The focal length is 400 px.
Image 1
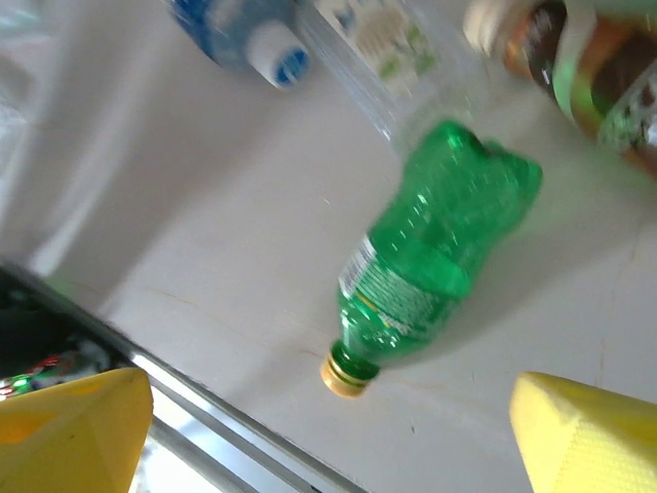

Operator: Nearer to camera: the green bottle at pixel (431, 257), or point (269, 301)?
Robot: the green bottle at pixel (431, 257)
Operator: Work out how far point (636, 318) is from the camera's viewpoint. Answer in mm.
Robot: 200 millimetres
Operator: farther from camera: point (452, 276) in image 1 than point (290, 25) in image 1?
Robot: no
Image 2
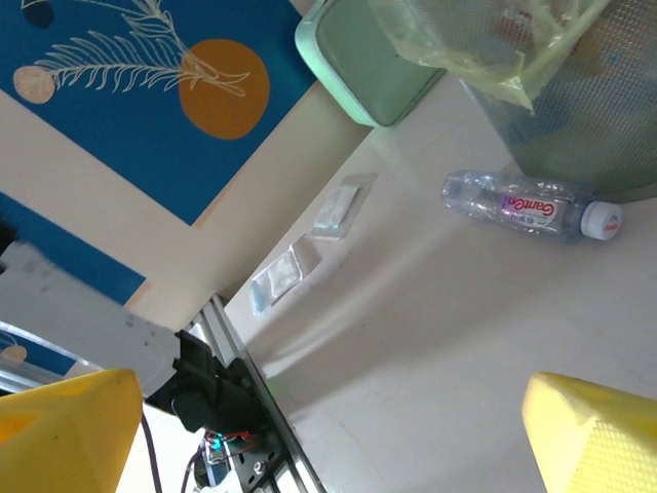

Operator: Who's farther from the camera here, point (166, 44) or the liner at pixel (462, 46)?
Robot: point (166, 44)
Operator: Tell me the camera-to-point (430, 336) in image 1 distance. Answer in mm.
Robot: 202 millimetres
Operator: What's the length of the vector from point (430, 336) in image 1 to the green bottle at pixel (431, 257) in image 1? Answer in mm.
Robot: 43 millimetres
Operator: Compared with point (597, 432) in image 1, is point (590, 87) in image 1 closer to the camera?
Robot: no
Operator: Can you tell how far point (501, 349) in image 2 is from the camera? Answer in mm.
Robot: 368 millimetres
